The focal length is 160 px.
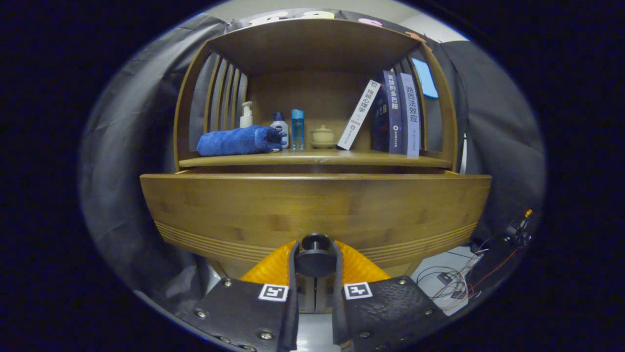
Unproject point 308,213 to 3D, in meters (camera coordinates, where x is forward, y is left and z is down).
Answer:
(0.148, 0.006, 0.034)

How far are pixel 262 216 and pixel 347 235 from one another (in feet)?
0.290

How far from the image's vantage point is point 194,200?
146 mm

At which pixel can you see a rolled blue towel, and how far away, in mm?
(239, 141), 272 mm

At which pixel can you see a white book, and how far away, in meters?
(359, 115), 0.375 meters

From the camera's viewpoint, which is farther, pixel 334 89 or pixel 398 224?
pixel 334 89

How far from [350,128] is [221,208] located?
36.2cm

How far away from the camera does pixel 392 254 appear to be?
158mm

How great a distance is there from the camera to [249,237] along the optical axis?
6.15 inches

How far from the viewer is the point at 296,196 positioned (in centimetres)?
14.3

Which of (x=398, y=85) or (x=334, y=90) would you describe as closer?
(x=398, y=85)

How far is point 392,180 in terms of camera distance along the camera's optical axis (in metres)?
0.139

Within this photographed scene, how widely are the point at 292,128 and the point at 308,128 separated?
0.094m

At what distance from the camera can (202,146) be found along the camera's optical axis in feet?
0.889

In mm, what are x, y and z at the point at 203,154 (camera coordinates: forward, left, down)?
(280, 241, -69)

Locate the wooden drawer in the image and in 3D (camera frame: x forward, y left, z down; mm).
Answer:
[312,210], at (147, 3, 30)

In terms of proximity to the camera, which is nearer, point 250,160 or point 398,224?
point 398,224

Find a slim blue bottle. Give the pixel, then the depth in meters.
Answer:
[298, 128], 0.466 meters

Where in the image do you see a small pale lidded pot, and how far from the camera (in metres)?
(322, 136), 0.454 metres

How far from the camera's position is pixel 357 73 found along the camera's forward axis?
18.89 inches

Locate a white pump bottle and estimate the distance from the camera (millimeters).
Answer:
[246,115], 435 millimeters

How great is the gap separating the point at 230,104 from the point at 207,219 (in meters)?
0.424

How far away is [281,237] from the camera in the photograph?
0.154 metres
